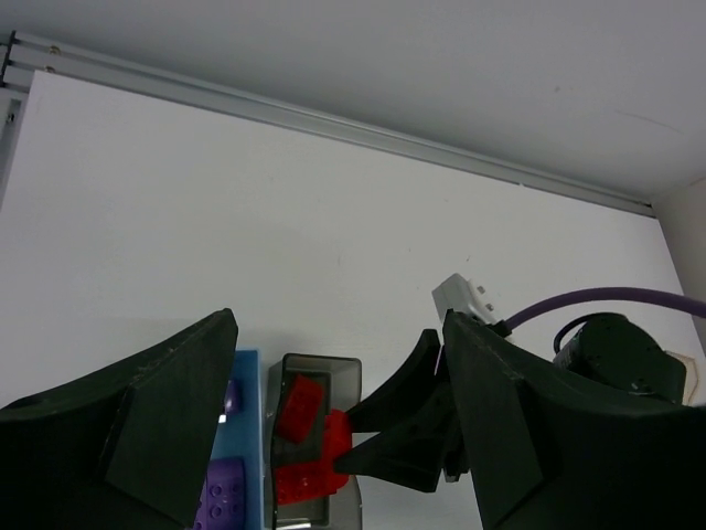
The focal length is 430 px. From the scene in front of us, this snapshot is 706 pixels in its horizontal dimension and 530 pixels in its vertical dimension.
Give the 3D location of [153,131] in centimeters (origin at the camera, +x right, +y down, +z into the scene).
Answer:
(-22.8, -15.0, 48.2)

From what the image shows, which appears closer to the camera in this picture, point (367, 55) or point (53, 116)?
point (53, 116)

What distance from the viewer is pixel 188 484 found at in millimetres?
109

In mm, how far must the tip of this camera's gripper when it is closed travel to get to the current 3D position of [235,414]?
309

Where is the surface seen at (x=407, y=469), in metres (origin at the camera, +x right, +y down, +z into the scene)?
(0.039, 0.156, 0.330)

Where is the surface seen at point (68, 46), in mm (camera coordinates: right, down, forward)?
(-327, -247, 485)

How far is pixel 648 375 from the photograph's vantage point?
0.867 ft

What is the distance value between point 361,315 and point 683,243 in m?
0.808

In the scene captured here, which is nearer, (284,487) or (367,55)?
(284,487)

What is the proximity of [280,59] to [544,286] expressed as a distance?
0.510 m

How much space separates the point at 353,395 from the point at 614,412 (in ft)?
1.276

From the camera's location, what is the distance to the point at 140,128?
0.476 metres

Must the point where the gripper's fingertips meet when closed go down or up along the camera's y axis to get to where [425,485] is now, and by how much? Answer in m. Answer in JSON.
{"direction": "down", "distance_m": 0.150}

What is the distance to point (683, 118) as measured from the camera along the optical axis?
2.357ft

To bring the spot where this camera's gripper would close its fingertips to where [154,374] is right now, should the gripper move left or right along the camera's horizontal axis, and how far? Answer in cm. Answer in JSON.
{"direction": "left", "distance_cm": 3.7}

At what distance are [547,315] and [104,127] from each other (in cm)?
64.1

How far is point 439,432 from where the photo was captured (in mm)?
303

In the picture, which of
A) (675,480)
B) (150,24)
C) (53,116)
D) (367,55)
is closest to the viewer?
(675,480)

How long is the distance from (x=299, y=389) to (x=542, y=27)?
0.518 meters

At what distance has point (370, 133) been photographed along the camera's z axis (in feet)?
2.092

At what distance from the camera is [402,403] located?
0.352 m

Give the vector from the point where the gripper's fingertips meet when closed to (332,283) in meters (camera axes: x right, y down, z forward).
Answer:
(-0.023, 0.003, 0.368)

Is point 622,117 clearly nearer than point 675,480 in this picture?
No

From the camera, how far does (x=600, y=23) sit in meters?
0.533

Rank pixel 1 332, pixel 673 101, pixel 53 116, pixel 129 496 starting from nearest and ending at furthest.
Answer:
1. pixel 129 496
2. pixel 1 332
3. pixel 53 116
4. pixel 673 101

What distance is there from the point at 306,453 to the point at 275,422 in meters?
0.048

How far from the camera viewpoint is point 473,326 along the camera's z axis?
0.124 meters
